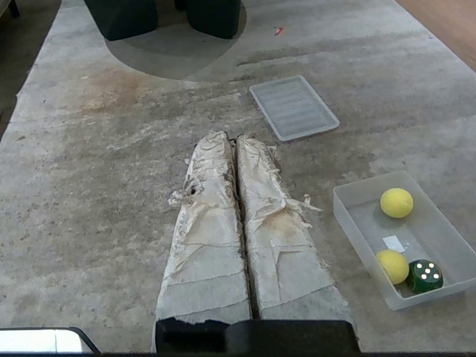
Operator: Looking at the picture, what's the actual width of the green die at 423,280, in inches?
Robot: Roughly 2.5 in
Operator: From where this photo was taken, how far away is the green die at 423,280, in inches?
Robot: Roughly 26.3 in
